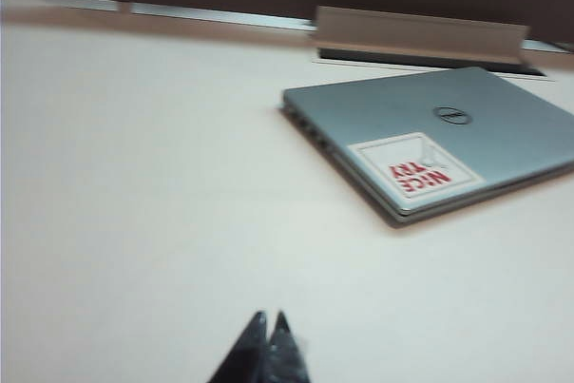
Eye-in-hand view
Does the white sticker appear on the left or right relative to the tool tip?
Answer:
right
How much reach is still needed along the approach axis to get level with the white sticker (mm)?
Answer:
272
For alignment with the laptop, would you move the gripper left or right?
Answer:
right
